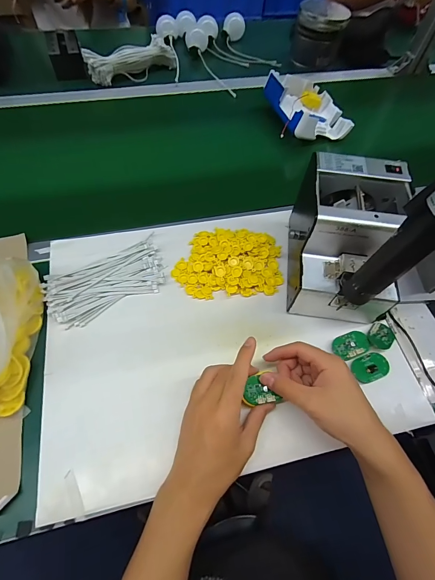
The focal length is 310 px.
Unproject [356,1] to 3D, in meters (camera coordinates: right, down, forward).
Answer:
(0.422, -0.873, 0.928)

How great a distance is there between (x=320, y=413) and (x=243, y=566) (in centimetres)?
25.5

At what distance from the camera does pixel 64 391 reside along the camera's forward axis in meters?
0.392

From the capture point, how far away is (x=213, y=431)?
0.305 m

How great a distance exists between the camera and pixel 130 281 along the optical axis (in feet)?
1.502

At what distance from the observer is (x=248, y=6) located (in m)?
1.511

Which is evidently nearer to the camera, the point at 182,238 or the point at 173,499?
the point at 173,499

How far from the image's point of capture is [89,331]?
0.431m

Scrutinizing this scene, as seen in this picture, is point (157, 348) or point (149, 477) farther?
point (157, 348)

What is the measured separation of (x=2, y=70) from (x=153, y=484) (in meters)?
0.932

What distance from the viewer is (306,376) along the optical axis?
393 millimetres

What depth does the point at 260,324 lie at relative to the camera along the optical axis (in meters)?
0.445

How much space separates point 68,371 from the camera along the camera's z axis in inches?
15.88

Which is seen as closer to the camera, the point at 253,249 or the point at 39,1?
the point at 253,249

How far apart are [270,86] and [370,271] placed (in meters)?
0.532

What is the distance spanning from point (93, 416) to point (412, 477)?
361mm

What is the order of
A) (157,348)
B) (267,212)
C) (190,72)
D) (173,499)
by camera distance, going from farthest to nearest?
(190,72) → (267,212) → (157,348) → (173,499)

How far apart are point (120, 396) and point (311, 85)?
0.767m

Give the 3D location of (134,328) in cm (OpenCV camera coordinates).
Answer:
(-12.0, 5.6, 44.4)

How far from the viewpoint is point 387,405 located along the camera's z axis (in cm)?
39.9

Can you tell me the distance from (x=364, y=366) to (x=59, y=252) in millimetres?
485

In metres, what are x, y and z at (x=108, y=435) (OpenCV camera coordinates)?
(-0.135, 0.179, 0.377)

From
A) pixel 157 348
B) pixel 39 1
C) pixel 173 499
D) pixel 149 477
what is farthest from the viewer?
pixel 39 1
